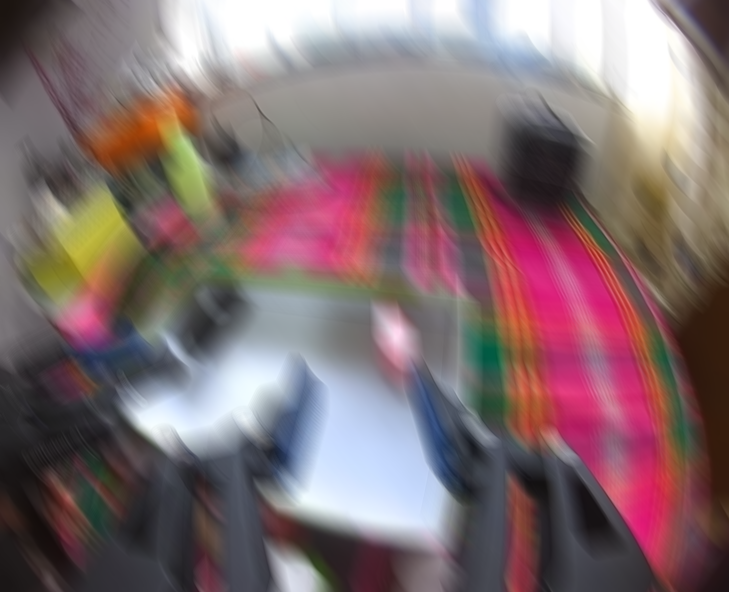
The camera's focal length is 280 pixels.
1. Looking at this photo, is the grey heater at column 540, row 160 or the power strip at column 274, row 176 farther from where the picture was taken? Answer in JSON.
{"value": "power strip"}
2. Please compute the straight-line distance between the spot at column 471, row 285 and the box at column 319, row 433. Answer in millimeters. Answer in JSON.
{"value_mm": 164}
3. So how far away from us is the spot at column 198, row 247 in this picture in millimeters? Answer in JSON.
{"value_mm": 305}
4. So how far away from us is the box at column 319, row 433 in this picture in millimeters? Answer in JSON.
{"value_mm": 152}
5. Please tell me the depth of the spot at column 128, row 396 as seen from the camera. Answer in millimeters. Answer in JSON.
{"value_mm": 97}
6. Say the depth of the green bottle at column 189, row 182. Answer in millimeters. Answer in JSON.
{"value_mm": 292}
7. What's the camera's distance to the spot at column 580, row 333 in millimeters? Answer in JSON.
{"value_mm": 177}
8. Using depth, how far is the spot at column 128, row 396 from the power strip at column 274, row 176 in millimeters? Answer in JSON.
{"value_mm": 366}
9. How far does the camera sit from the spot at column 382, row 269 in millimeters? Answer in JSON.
{"value_mm": 243}
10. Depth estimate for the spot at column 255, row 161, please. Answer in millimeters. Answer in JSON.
{"value_mm": 543}
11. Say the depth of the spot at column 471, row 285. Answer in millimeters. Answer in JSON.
{"value_mm": 223}
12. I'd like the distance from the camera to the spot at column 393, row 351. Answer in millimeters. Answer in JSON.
{"value_mm": 157}
